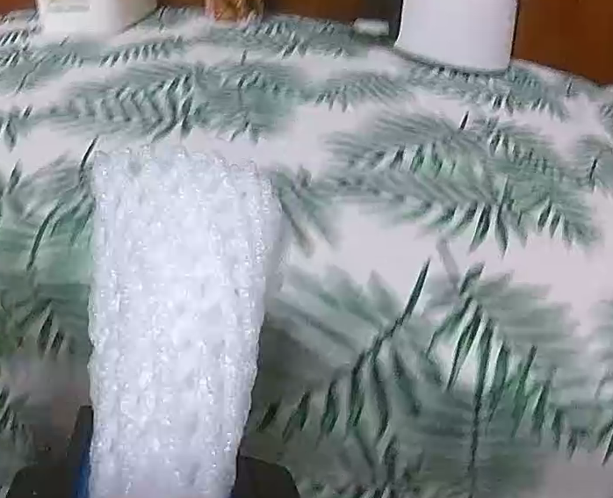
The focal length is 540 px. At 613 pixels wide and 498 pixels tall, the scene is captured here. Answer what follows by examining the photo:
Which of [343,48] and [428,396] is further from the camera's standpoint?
[343,48]

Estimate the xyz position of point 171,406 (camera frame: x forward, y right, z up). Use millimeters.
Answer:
(94, -24, -29)

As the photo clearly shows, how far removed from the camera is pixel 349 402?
0.210 metres

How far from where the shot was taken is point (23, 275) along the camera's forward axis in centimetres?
21.2

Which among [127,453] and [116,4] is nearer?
[127,453]

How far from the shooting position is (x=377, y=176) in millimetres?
300

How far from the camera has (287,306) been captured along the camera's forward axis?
0.209 m

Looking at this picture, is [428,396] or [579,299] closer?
[428,396]

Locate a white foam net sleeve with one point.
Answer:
(177,323)

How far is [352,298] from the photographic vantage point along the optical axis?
0.216 metres

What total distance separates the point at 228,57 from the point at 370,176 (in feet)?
0.725

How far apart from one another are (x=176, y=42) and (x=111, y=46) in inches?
2.49

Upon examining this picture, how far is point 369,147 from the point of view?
328mm

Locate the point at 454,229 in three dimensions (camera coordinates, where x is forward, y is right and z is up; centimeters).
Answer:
(26.6, 7.5, 1.0)

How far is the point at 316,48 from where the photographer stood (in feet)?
1.636

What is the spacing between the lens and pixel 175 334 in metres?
0.102

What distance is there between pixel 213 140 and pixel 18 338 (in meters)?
0.161

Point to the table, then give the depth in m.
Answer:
(414, 200), 0.284 m

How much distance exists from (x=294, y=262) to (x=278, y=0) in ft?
1.555
